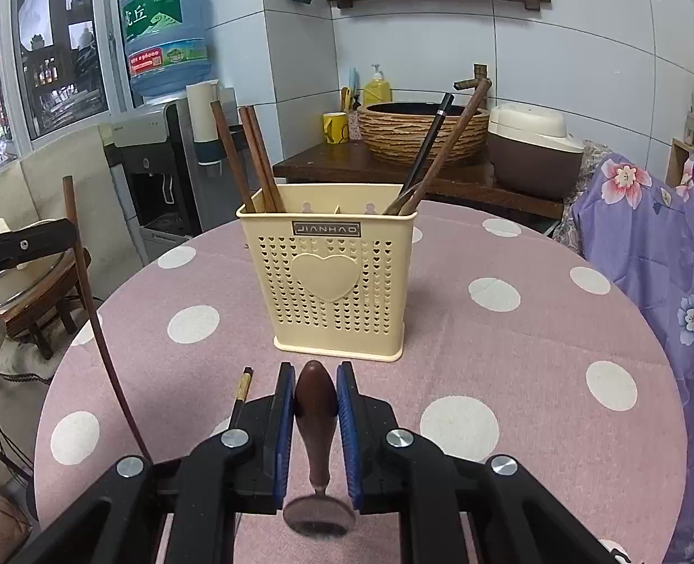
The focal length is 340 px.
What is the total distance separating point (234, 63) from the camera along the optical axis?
2.881ft

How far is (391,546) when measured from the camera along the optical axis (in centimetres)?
18.6

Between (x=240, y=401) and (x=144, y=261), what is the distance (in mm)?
1094

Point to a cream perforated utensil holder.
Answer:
[331,283]

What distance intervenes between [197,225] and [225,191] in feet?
0.50

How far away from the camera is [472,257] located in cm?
48.7

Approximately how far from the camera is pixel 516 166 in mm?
655

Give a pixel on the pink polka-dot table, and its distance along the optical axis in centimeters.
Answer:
[510,372], 30.9 centimeters

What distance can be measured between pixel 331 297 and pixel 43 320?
66.9cm

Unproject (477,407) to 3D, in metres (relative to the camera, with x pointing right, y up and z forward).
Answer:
(0.120, -0.112, 0.280)

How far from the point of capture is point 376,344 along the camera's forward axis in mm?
327

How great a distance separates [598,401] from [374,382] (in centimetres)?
23.7

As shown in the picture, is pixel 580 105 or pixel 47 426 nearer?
pixel 47 426

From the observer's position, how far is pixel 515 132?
61.3 centimetres

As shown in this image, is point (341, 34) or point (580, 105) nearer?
point (580, 105)

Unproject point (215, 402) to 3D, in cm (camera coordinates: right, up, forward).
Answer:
(-12.4, -11.6, 29.8)

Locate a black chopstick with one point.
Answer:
(240, 394)

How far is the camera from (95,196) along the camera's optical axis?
2.924 feet

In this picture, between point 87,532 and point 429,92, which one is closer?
point 87,532

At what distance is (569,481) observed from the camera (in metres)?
0.20
